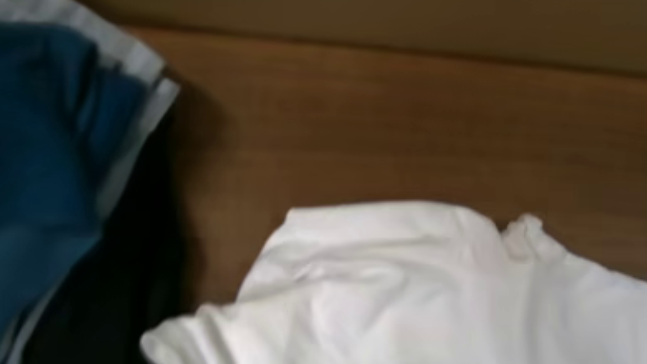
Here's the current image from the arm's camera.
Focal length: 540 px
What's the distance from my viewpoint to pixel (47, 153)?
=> It's about 30.2 cm away.
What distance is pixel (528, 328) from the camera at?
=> 38.5 cm or so.
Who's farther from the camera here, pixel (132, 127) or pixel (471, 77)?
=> Probably pixel (471, 77).
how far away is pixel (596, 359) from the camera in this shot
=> Roughly 38.0 cm from the viewpoint.
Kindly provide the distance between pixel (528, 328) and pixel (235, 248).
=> Around 22.4 cm.
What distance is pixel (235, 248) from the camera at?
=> Looks like 39.1 cm.
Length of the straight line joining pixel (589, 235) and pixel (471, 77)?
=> Looks like 16.6 cm.
